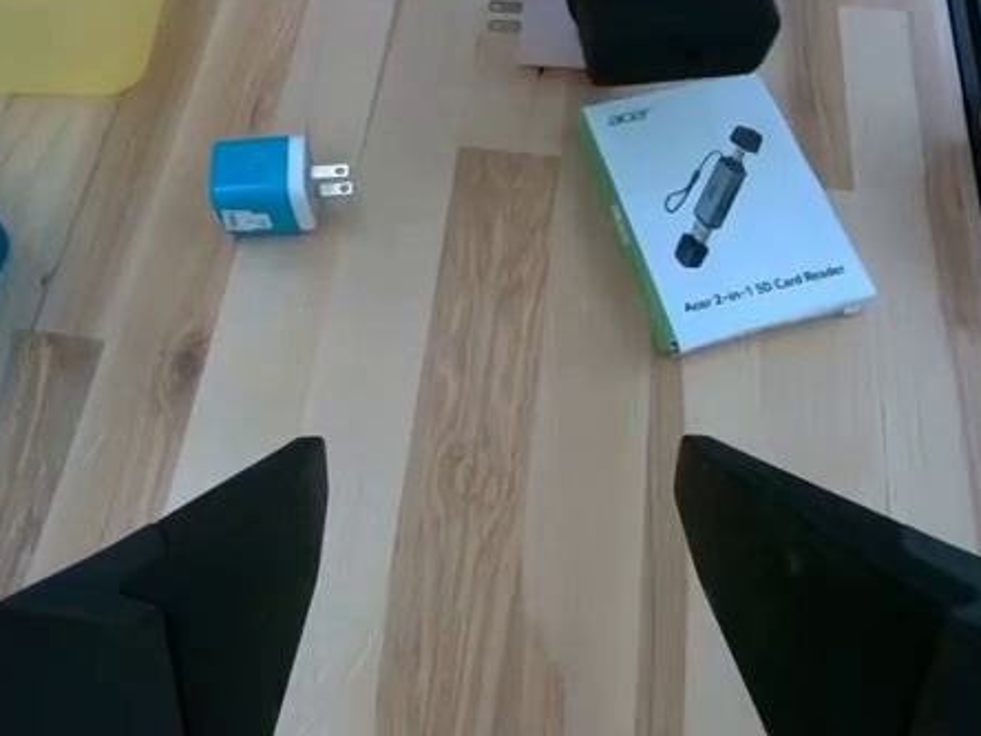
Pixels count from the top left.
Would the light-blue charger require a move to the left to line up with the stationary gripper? no
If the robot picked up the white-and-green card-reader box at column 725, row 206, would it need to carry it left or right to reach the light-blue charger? left
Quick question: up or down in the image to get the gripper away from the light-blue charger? down
